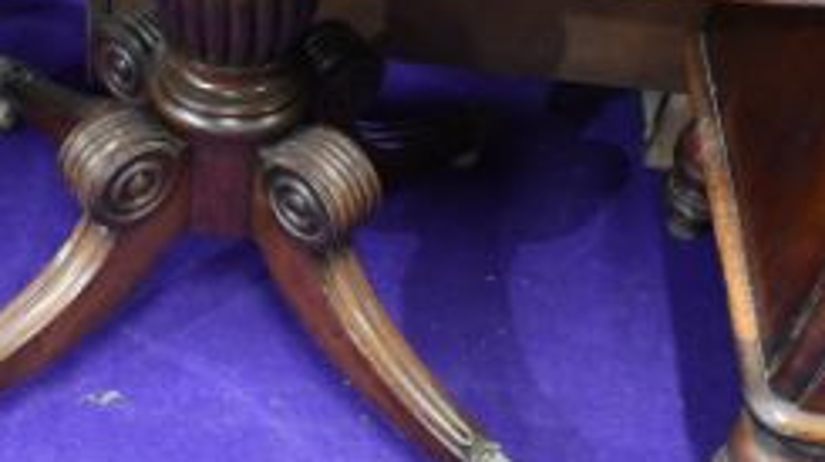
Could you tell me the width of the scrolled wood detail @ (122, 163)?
Around 0.09 m across.
